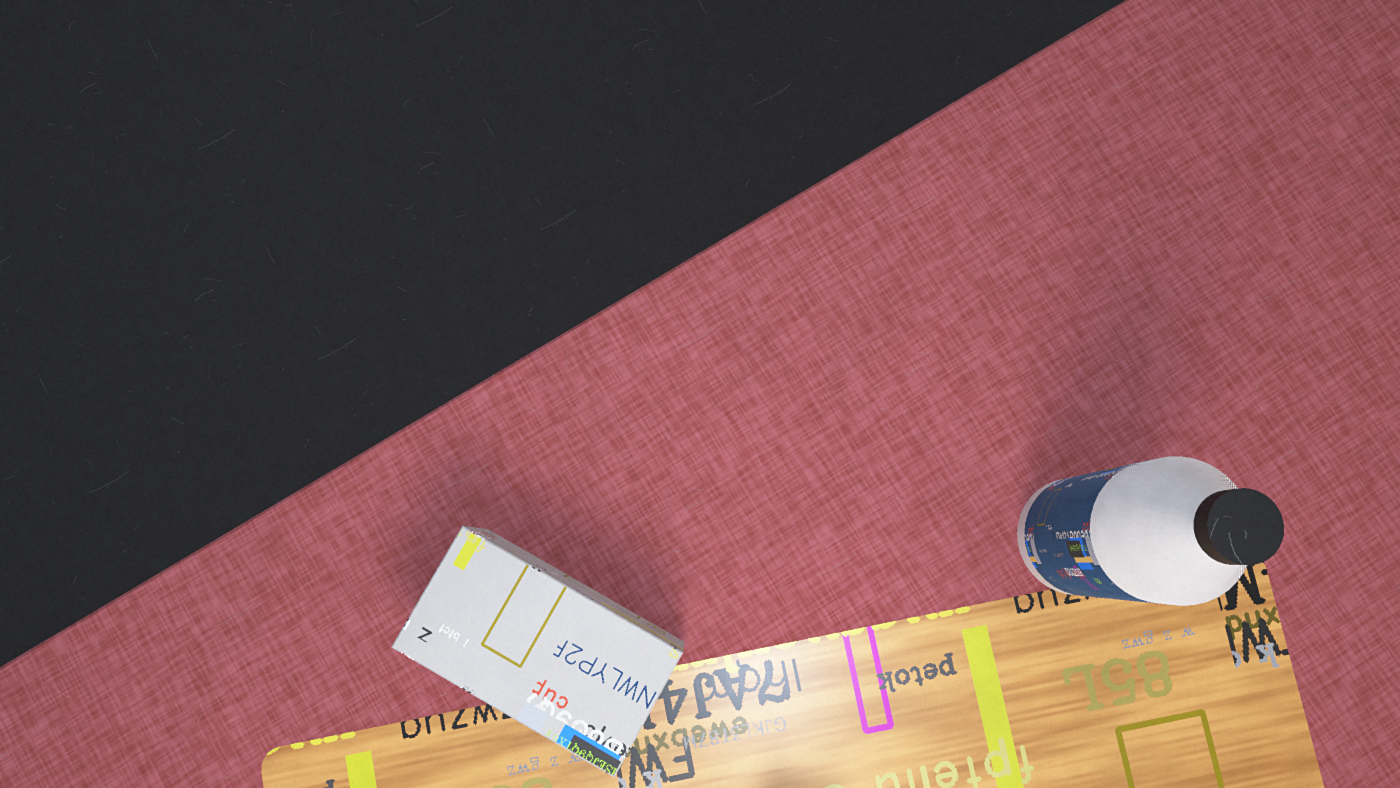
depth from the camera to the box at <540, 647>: 0.58 m.
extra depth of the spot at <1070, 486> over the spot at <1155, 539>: 0.11 m.
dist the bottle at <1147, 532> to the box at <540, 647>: 0.29 m.
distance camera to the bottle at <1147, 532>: 0.49 m.
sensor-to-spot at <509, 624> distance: 0.58 m.
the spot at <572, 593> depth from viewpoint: 0.58 m.
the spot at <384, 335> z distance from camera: 1.64 m.
